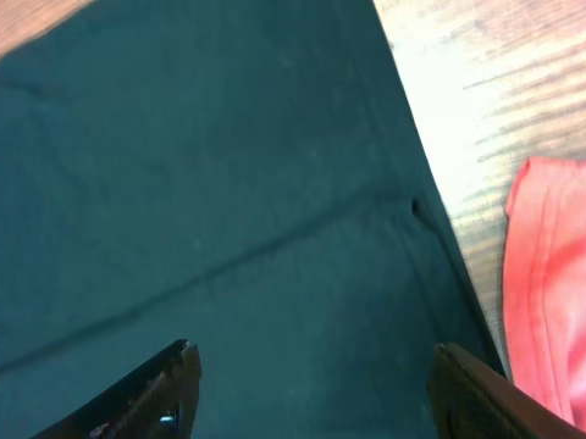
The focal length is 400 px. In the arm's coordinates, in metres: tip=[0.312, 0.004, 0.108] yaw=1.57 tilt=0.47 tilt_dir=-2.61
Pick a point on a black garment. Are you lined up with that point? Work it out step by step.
Black garment: at (178, 177)
Spot straight below the gripper: (368, 277)
Offset right in the image ≈ -0.116 m
Offset up in the image ≈ 0.054 m
Image right, in the arm's axes = (cos(yaw), sin(yaw)) = (cos(1.57), sin(1.57)) = (0.001, 1.000)
Image up, in the arm's axes = (-sin(yaw), cos(yaw)) = (-1.000, 0.001)
Move = offset right × image right + offset up × image up = -0.116 × (0.001, 1.000) + 0.054 × (-1.000, 0.001) = (-0.054, -0.116) m
Target = tip + move = (0.312, 0.004) + (-0.054, -0.116) = (0.258, -0.112) m
Distance to move = √((-0.054)² + (-0.116)²) = 0.128 m
Lined up (within 0.02 m)? 0.128 ≥ 0.02, so no
